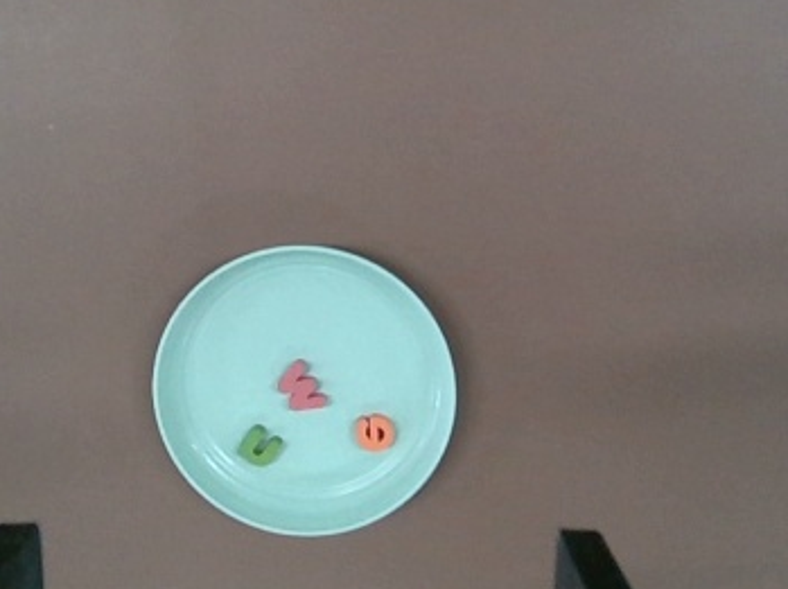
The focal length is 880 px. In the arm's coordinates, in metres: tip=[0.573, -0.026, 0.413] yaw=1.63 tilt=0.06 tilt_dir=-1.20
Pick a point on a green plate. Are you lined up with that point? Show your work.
Green plate: pixel (317, 305)
Going straight down, the gripper lands at: (379, 236)
Offset right in the picture ≈ -0.042 m
Offset up in the picture ≈ -0.046 m
Picture right, in the arm's axes = (cos(yaw), sin(yaw)) = (cos(1.63), sin(1.63)) = (-0.059, 0.998)
Picture up, in the arm's axes = (-sin(yaw), cos(yaw)) = (-0.998, -0.059)
Move = offset right · picture right + offset up · picture up = -0.042 · (-0.059, 0.998) + (-0.046) · (-0.998, -0.059) = (0.048, -0.039) m
Target = tip + move = (0.573, -0.026) + (0.048, -0.039) = (0.621, -0.065) m
Length of the move = √(0.048² + (-0.039)²) = 0.062 m
Lined up (within 0.02 m)? 0.062 ≥ 0.02, so no
